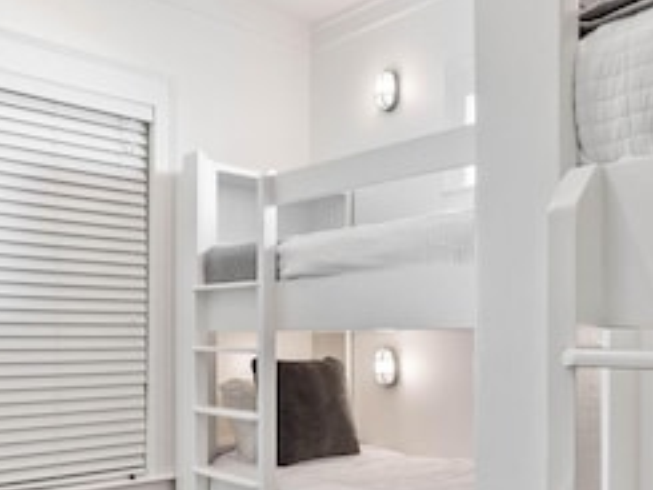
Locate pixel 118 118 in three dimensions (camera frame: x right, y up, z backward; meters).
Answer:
(-0.85, 0.50, -3.19)

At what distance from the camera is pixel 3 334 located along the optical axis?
2.78m

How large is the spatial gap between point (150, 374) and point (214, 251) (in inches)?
23.9

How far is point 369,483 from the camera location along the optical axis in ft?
8.18

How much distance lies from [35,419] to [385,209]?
1725 mm

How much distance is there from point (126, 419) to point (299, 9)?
6.80 feet

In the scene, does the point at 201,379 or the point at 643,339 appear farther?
the point at 201,379

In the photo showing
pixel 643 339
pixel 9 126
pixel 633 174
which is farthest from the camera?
pixel 9 126

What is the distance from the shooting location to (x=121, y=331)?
10.1 feet

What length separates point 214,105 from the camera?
3.51m

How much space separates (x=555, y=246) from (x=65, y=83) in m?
2.63

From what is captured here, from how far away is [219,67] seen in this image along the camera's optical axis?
139 inches

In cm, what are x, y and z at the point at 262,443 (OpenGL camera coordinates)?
(-22, -69, -252)

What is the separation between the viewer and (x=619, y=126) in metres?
0.85

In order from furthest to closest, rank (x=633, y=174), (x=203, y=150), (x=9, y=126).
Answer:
1. (x=203, y=150)
2. (x=9, y=126)
3. (x=633, y=174)

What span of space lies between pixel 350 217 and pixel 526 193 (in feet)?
7.89

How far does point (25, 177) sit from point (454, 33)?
1800mm

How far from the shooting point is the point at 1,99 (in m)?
2.88

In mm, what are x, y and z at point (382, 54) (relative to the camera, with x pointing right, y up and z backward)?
(257, 836, -3536)

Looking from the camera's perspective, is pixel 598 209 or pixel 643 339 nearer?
pixel 598 209

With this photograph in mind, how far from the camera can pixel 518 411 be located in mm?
856

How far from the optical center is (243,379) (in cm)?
328
